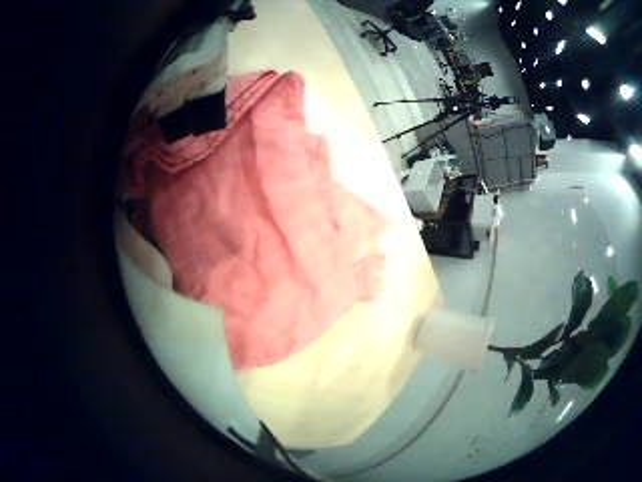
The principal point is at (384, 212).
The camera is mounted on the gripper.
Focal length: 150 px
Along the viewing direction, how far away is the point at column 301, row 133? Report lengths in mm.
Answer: 128mm
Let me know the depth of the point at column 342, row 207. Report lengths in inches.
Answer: 8in
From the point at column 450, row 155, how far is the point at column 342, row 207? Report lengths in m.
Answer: 1.72m
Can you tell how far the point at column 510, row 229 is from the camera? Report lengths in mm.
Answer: 1181mm
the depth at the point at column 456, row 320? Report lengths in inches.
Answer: 14in
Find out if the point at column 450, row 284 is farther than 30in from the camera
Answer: Yes
